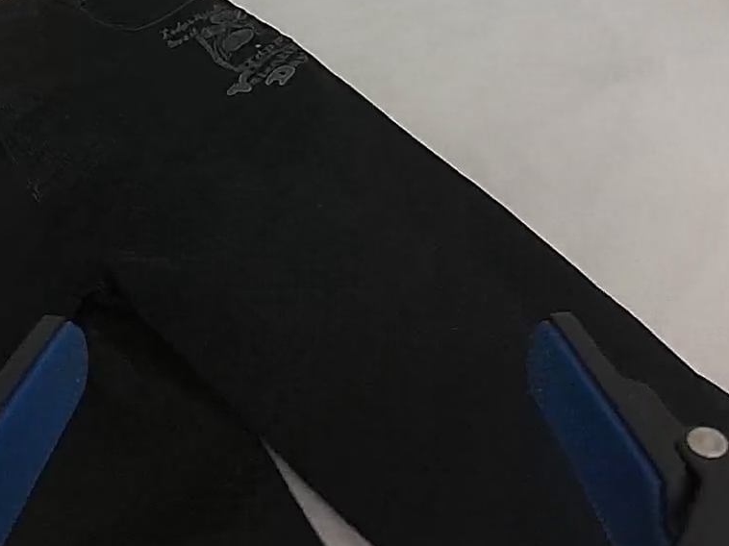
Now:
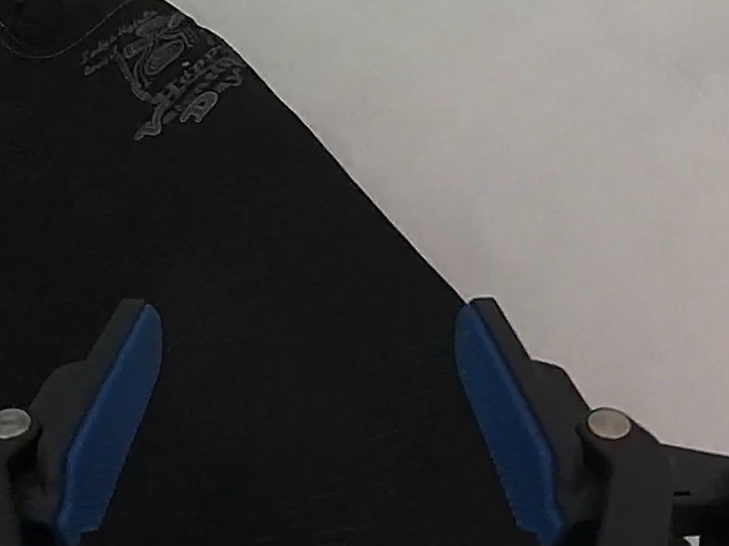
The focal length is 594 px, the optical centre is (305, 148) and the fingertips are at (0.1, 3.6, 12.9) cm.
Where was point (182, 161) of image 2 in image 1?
[271, 115]
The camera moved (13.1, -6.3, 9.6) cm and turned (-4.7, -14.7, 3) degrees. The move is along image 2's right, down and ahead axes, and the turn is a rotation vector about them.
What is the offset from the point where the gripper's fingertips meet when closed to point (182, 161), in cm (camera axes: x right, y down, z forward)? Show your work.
Match in image 1: (271, 115)
Lens distortion: small
Without the rotation = (271, 115) rotated by (4.7, 14.7, -3) degrees = (422, 62)
Disparity in x = 422 - 182 = 240 px
Pixels from centre = 422 - 305 = 117 px
Depth = (focal length * move right - pixels from centre * move ahead) / disparity = (594 * 13.1 - 117 * 9.6) / 240 = (7781.4 - 1123.2) / 240 = 6658.2 / 240 = 27.7 cm
Right of the camera = (x - centre x) * depth / focal length = (182 - 305) * 27.7 / 594 = -5.7 cm
Down from the camera = (y - centre y) * depth / focal length = (161 - 148) * 27.7 / 594 = 0.6 cm
From the fingertips = (right, down, depth) - fingertips = (-5.7, 0.6, 27.7) - (0.1, 3.6, 12.9) = (-5.8, -3.0, 14.8) cm
Would the fingertips close on that exact spot? no
